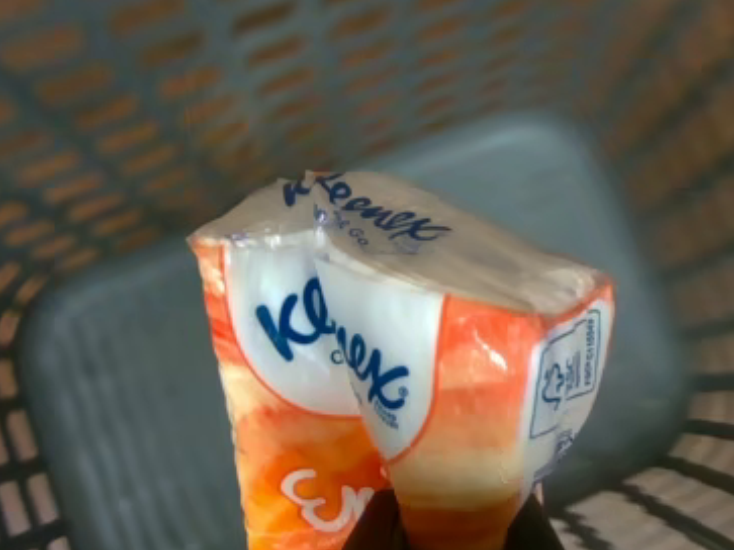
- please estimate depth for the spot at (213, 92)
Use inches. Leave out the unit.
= 11.5
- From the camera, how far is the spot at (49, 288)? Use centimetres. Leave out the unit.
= 39.5
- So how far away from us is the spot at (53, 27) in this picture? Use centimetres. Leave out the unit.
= 23.4
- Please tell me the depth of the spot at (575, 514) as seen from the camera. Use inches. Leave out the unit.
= 12.1
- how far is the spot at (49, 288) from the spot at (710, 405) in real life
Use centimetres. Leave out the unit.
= 38.2
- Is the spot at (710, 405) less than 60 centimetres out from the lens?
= yes
